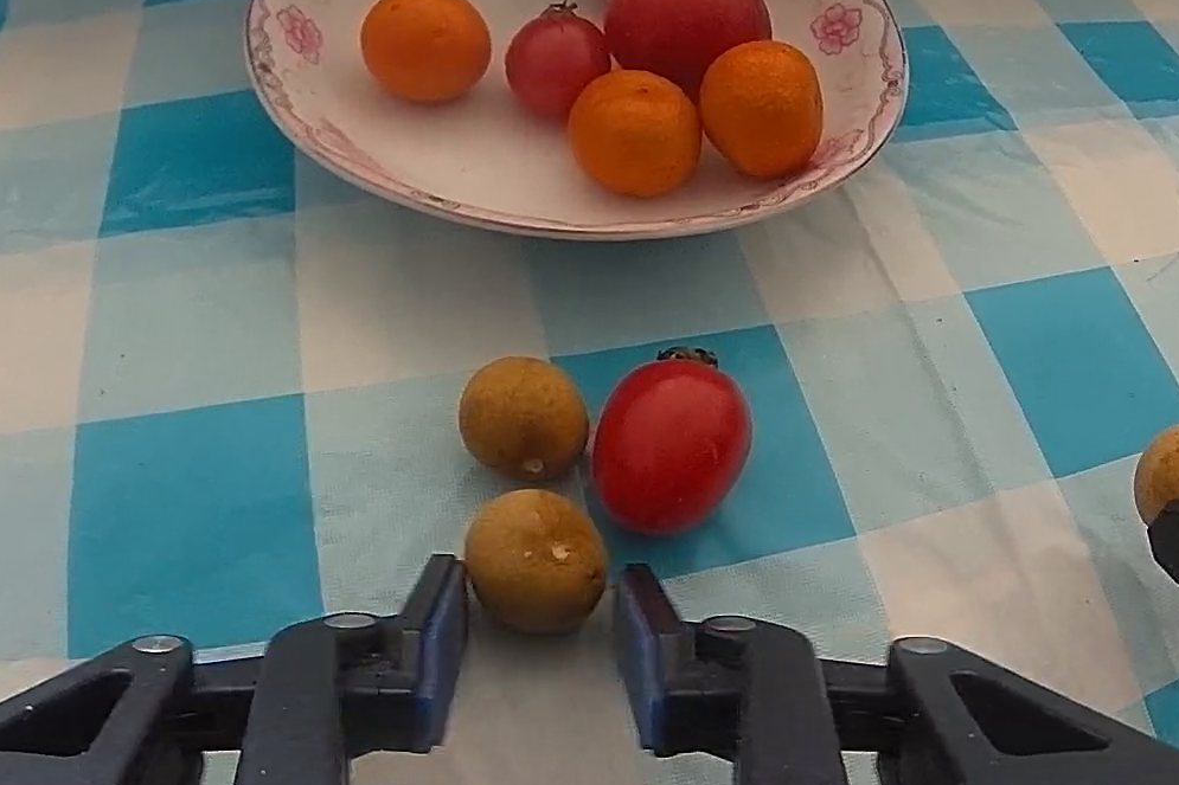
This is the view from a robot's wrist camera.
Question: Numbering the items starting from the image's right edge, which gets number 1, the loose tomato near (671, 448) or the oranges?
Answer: the loose tomato

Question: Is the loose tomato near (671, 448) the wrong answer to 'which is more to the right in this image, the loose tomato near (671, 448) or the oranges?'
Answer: no

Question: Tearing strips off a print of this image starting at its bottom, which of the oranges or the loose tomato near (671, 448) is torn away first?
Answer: the loose tomato

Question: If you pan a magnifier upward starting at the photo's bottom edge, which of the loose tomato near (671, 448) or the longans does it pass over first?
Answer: the longans

